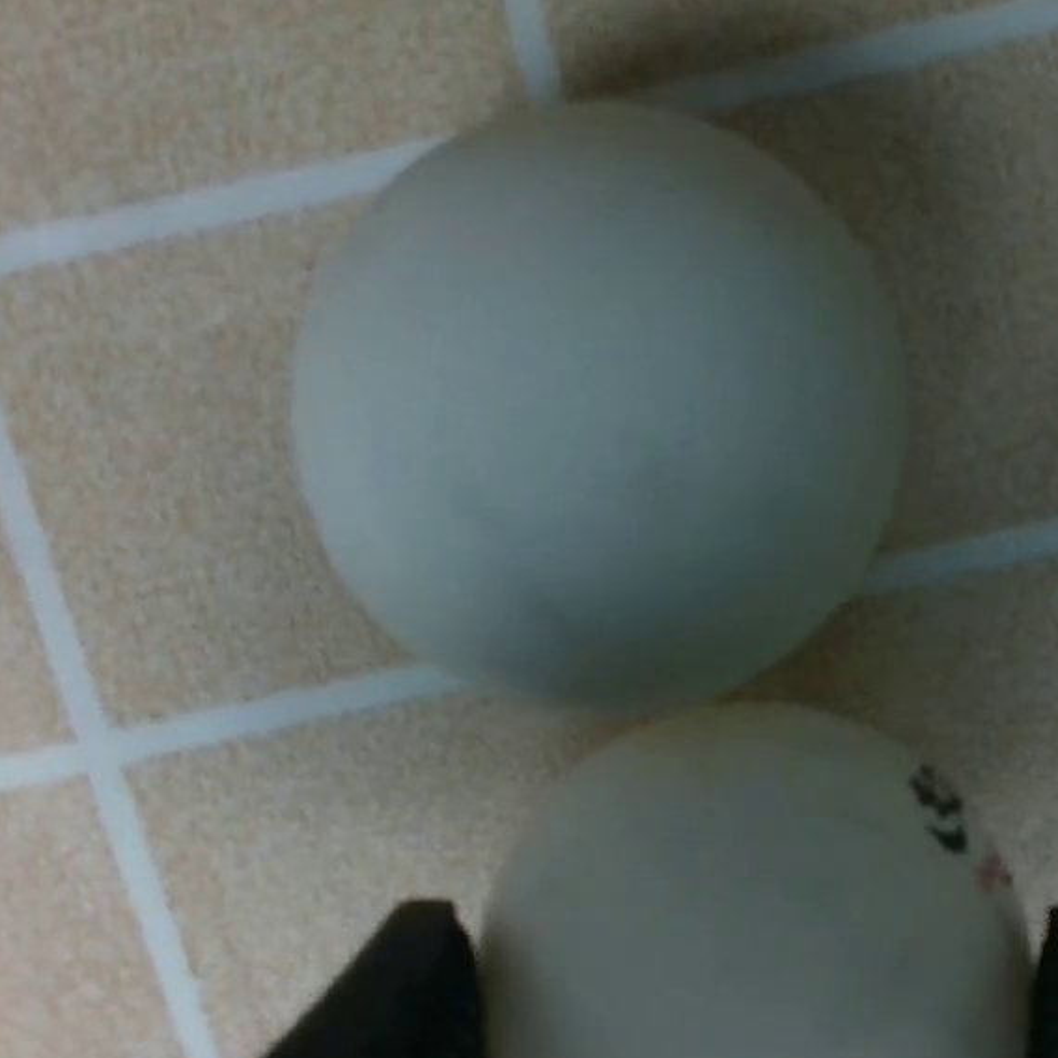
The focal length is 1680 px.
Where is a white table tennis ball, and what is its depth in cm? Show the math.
Position in the image: (752, 922)
Edge pixels: (484, 985), (1027, 985)
Span in the image = 1027 − 484 = 543 px
Actual span ≈ 3.6 cm
Depth = focal length × actual span / span in the image = 1680 × 3.6 / 543 = 11.1 cm
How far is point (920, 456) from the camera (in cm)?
13.3
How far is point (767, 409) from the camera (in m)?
0.098
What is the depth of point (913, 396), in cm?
13.2
